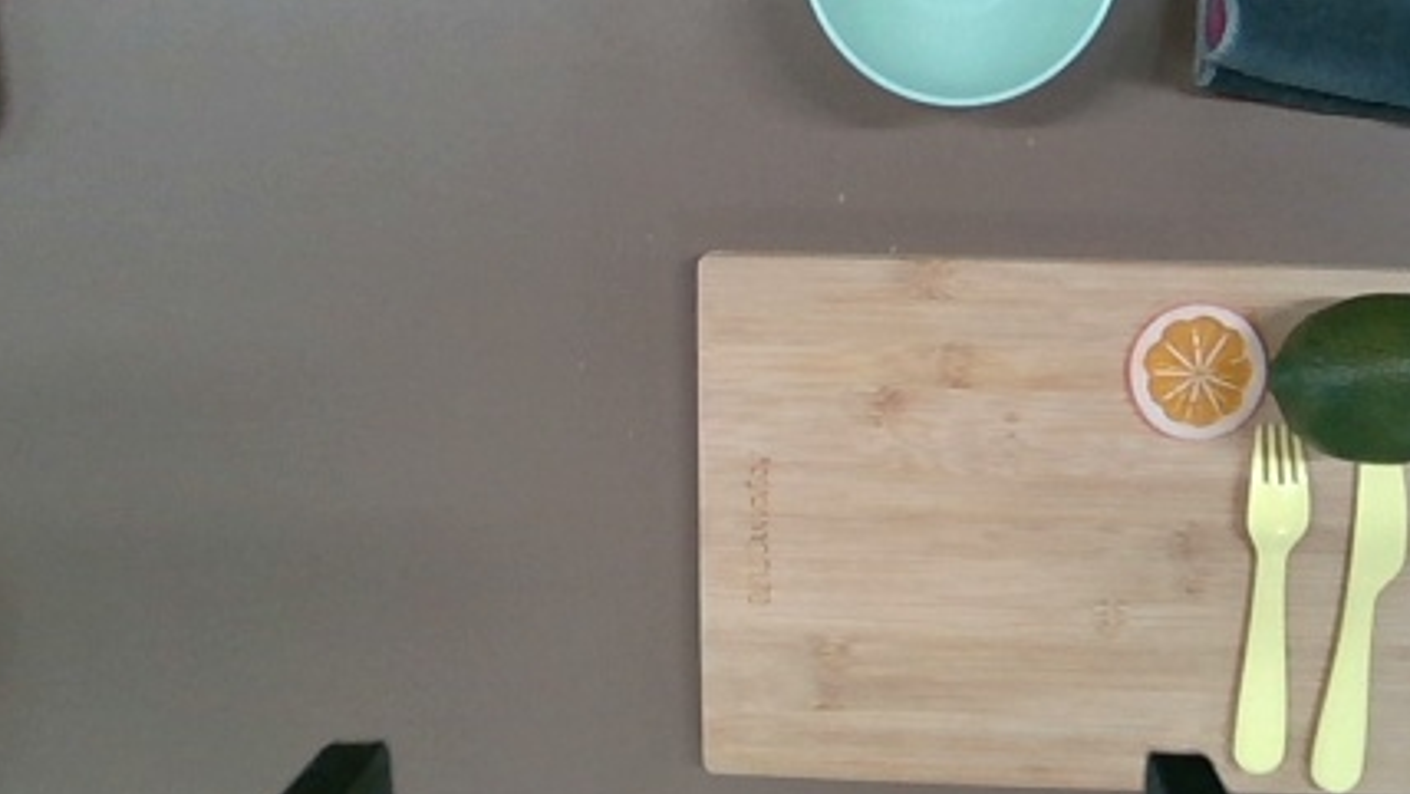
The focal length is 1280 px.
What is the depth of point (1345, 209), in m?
0.539
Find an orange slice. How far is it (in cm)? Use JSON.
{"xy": [1197, 364], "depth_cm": 53.7}
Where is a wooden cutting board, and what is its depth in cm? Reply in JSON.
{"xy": [976, 578], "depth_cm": 56.4}
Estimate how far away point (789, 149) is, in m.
0.546
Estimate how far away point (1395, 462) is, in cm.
49.2
